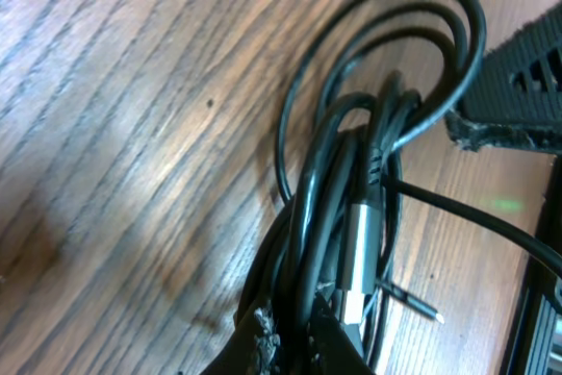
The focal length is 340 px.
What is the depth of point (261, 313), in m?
0.076
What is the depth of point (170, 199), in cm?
12.6
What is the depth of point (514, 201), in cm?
32.4
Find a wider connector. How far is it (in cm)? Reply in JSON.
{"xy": [361, 245], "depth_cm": 8.9}
